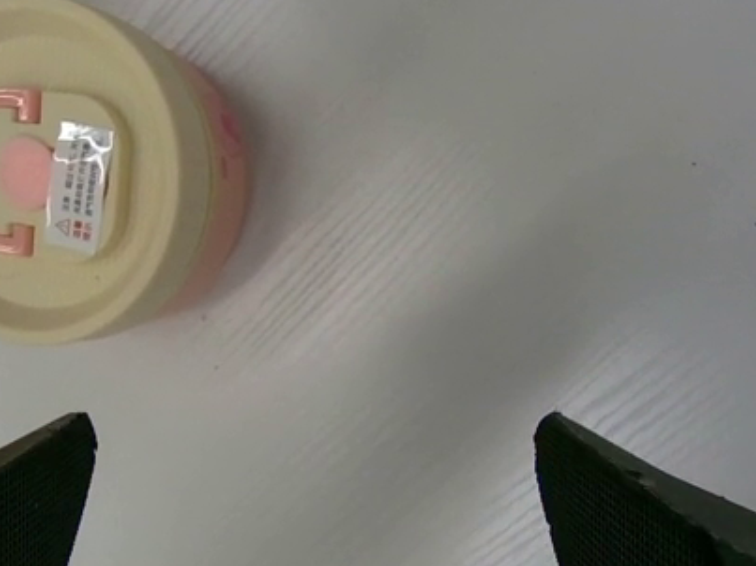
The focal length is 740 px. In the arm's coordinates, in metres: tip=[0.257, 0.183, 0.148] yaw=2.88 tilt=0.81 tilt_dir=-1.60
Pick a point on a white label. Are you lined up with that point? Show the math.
White label: at (85, 145)
Where the gripper would land if lowered vertically: (398, 347)
Error right in the picture ≈ -0.092 m
Error up in the picture ≈ 0.070 m
Picture right, in the arm's axes = (cos(yaw), sin(yaw)) = (cos(2.88), sin(2.88)) = (-0.966, 0.259)
Picture up, in the arm's axes = (-sin(yaw), cos(yaw)) = (-0.259, -0.966)
Move = error right · picture right + error up · picture up = -0.092 · (-0.966, 0.259) + 0.070 · (-0.259, -0.966) = (0.071, -0.091) m
Target = tip + move = (0.257, 0.183) + (0.071, -0.091) = (0.328, 0.092) m
Distance to move = √(0.071² + (-0.091)²) = 0.115 m
Lined up (within 0.02 m)? 0.115 ≥ 0.02, so no
